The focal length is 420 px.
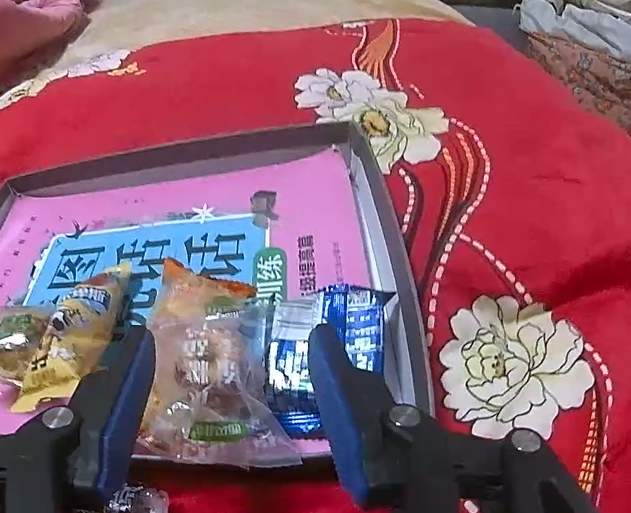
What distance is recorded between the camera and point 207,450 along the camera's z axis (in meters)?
0.137

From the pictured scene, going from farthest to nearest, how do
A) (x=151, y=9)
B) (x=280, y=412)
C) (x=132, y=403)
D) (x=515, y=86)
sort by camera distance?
(x=151, y=9)
(x=515, y=86)
(x=280, y=412)
(x=132, y=403)

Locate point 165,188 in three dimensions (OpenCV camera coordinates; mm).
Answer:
(-113, -52, 303)

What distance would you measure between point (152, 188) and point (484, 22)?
1.468m

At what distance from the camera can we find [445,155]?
29.6cm

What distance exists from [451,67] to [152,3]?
35.94 inches

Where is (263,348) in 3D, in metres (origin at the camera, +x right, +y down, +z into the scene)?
(-0.021, 0.039, 0.174)

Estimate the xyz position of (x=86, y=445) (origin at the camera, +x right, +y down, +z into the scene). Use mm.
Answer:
(-40, 36, 64)

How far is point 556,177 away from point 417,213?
0.112m

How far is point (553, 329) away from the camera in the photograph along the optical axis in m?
0.209

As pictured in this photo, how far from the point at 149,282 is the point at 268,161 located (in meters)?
0.126

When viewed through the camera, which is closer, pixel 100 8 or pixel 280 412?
pixel 280 412

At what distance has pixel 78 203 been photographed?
301mm

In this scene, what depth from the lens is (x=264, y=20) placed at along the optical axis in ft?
2.108

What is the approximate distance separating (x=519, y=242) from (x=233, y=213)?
7.30 inches

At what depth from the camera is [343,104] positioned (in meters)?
0.380

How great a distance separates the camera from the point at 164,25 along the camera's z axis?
0.701 m

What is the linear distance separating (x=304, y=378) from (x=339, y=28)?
538mm

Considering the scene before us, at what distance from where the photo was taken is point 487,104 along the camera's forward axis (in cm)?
34.6

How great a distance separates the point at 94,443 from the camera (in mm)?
65

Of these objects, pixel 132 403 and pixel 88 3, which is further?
pixel 88 3

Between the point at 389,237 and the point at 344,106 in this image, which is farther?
the point at 344,106

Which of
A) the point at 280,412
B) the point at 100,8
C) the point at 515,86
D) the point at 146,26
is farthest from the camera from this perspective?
the point at 100,8
